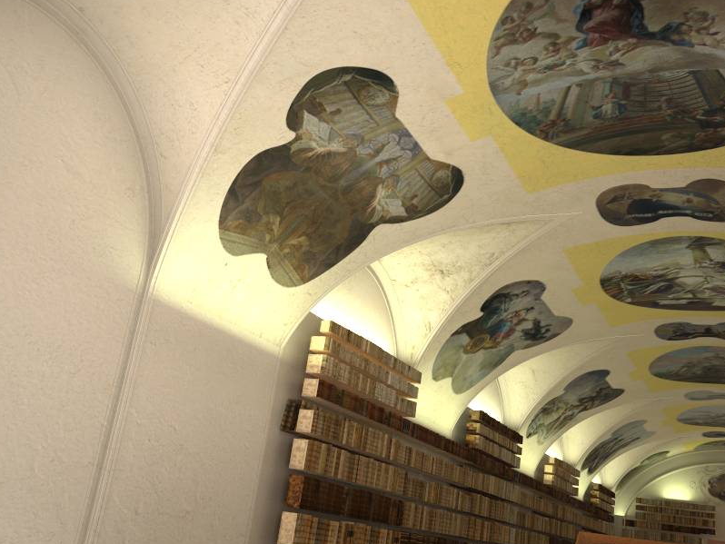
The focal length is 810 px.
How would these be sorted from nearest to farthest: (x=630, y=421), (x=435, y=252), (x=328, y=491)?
(x=328, y=491), (x=435, y=252), (x=630, y=421)

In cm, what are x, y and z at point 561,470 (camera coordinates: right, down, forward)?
(673, 671, 2707)

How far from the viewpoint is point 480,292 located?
52.5 feet

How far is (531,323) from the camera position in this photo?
18267 mm

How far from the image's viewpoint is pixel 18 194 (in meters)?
8.47

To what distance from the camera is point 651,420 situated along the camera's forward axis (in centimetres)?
3002

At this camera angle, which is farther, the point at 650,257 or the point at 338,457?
the point at 650,257

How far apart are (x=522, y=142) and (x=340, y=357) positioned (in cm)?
458

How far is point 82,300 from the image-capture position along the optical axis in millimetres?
9228

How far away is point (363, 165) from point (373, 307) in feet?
16.6

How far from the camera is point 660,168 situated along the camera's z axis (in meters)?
12.3

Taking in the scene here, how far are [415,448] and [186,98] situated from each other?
10.3 meters

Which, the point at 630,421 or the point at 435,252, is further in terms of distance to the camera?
the point at 630,421

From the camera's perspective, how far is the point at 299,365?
527 inches

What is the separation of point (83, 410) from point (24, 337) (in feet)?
3.93

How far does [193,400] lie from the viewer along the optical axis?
1083 centimetres

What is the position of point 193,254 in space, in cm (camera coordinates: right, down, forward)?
(-219, -23, 1054)

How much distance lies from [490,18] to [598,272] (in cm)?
848

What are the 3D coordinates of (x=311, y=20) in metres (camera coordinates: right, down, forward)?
(-0.56, -2.76, 8.83)

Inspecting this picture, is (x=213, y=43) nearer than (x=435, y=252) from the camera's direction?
Yes

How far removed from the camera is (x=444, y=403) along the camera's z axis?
18.5 m

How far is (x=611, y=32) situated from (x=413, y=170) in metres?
3.56

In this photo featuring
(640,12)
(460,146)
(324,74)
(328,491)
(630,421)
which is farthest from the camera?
(630,421)
